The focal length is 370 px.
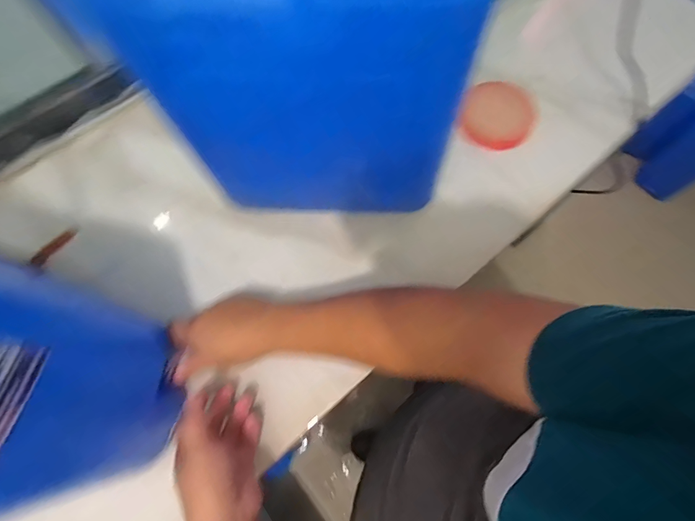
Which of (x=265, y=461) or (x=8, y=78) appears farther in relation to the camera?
(x=8, y=78)

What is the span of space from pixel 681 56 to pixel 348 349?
3.778ft

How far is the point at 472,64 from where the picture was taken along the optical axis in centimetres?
31.5

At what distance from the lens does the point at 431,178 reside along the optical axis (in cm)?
48.8

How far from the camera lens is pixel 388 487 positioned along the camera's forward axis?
0.36 meters

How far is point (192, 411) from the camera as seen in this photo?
0.40 meters

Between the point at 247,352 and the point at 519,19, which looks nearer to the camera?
the point at 247,352

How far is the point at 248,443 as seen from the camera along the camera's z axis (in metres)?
0.45

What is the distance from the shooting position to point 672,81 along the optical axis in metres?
0.96

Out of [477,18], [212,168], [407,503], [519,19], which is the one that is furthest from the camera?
[519,19]

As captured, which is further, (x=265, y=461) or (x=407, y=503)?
(x=265, y=461)

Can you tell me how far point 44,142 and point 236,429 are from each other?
557 mm

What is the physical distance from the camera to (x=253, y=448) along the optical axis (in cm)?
45.3

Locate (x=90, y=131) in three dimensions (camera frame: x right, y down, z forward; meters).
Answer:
(-0.403, -0.205, 0.608)

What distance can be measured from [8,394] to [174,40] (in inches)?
10.70

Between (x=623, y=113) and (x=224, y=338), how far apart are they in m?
0.76

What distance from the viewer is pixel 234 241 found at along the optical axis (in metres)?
0.60

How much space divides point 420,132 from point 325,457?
123.8cm

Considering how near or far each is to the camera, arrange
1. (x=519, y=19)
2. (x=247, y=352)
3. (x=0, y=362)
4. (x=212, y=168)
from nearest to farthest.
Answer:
(x=0, y=362), (x=247, y=352), (x=212, y=168), (x=519, y=19)

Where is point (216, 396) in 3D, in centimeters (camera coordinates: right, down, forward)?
(-16.1, 16.7, 48.2)

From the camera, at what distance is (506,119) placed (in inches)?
24.67

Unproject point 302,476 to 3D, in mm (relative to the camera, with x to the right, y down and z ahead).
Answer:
(-150, 731, 1316)

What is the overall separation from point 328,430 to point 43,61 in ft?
3.97
